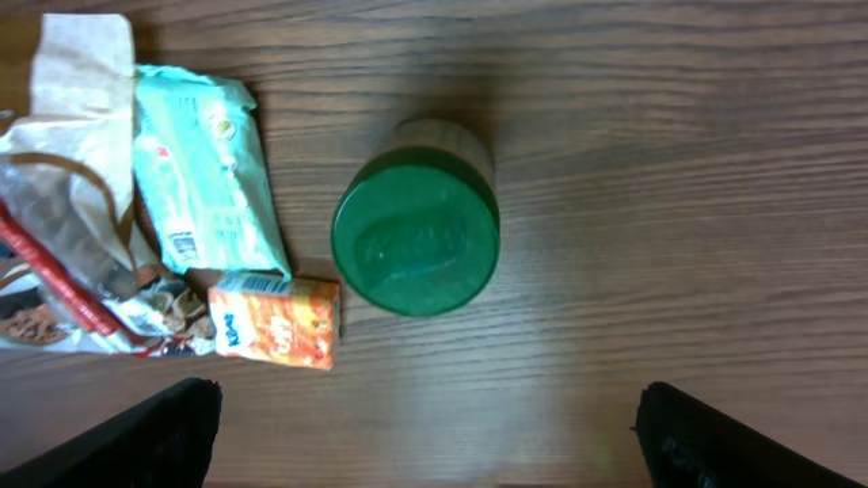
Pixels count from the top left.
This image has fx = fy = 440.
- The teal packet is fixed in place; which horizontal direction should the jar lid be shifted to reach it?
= left
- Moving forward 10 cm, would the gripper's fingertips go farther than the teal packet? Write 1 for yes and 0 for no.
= 0
